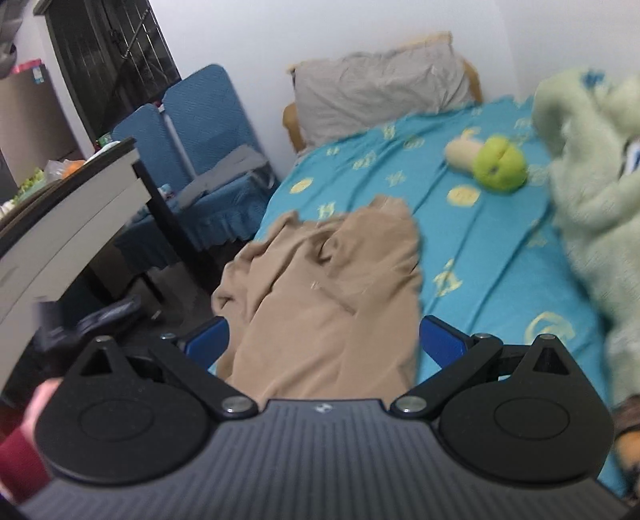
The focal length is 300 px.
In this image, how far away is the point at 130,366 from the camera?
0.066 m

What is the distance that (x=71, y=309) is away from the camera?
1.050 meters

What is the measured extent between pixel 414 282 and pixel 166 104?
1.418 m

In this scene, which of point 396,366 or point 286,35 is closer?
point 396,366

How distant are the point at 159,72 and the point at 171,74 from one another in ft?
0.301

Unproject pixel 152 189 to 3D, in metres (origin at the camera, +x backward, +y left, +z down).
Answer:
(-0.754, 0.504, -0.180)

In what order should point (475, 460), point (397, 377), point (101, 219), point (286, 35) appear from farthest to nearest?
point (286, 35) > point (101, 219) > point (397, 377) > point (475, 460)

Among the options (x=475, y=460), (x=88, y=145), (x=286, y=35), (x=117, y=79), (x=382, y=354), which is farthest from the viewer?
(x=88, y=145)

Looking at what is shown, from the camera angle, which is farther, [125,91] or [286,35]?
[125,91]

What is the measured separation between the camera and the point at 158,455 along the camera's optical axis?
3.7 centimetres

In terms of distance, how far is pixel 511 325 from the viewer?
28.0 centimetres

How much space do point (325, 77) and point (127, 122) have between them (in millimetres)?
1094

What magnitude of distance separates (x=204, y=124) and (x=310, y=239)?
1.098 metres

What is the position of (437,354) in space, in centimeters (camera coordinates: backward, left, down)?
(-11.5, -4.8, 4.4)

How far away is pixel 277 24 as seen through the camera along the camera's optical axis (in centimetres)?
98.1

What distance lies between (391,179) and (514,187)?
0.277 meters

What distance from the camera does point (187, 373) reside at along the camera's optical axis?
0.220 feet

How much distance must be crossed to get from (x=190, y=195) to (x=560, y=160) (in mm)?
1157

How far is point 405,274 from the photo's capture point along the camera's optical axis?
374 millimetres

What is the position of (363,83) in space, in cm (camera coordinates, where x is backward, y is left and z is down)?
(-93.8, -13.7, -60.1)

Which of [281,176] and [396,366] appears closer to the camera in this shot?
[396,366]

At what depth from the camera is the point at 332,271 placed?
43.4 cm

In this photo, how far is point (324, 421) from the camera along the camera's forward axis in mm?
52
